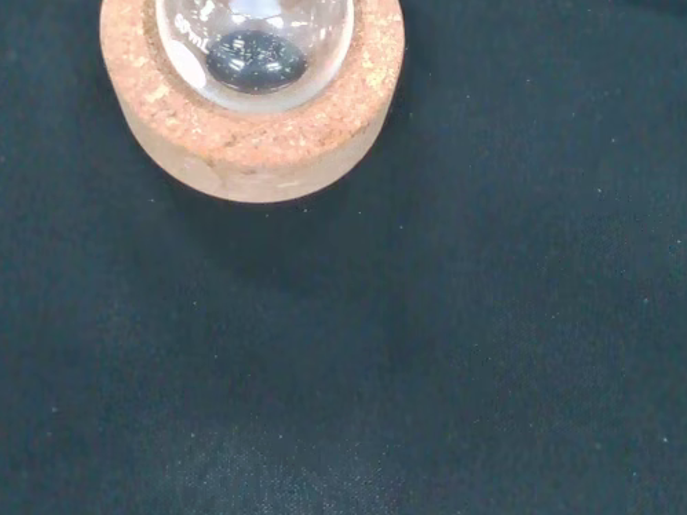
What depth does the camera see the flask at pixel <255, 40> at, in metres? 0.209 metres
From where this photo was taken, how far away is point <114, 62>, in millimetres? 213 millimetres
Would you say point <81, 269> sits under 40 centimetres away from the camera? yep
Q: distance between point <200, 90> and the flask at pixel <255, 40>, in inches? 0.7 inches
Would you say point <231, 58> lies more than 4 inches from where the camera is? yep
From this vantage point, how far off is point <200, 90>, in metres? 0.213 metres
